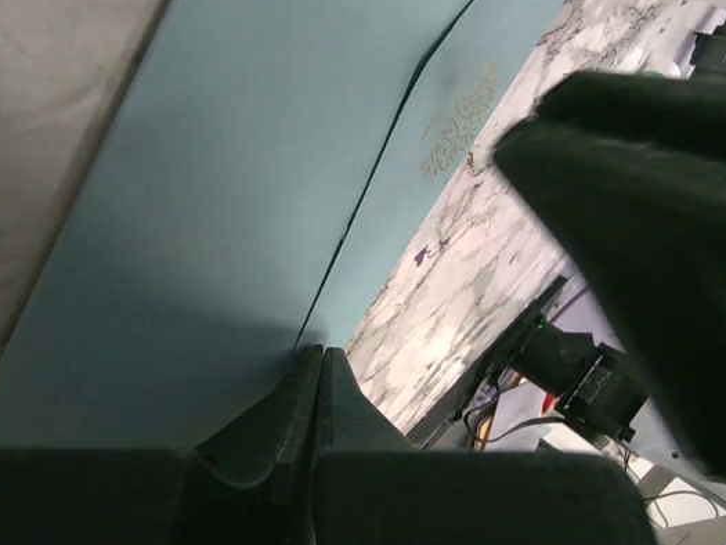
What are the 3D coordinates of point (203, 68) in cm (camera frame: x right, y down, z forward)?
(-2.0, -2.6, 6.9)

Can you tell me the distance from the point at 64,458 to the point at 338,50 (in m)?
0.074

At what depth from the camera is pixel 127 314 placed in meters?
0.083

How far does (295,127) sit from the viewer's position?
0.090m

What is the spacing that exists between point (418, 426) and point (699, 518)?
1.937ft

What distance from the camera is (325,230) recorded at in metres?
0.118

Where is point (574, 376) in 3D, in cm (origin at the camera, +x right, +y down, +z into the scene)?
(20.6, 10.2, 52.9)

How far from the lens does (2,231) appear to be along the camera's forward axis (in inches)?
2.33

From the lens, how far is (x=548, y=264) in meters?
0.471

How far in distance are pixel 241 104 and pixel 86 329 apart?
1.56 inches

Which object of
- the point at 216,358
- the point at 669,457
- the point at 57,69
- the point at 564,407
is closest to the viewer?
the point at 57,69

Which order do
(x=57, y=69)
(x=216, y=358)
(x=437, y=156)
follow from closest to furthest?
1. (x=57, y=69)
2. (x=216, y=358)
3. (x=437, y=156)

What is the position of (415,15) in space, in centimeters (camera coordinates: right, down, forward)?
(0.9, -4.6, 9.9)

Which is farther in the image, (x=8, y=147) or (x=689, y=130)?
(x=689, y=130)

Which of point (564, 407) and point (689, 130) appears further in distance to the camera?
point (564, 407)

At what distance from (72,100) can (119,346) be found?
0.042 metres

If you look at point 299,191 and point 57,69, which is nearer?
point 57,69

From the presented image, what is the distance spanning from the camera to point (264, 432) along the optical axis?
0.282 feet

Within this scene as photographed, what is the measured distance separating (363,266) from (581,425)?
1.456ft

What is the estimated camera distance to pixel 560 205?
10.1cm

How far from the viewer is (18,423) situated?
0.252 ft

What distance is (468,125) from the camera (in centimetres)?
14.7

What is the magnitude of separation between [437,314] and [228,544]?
0.208m
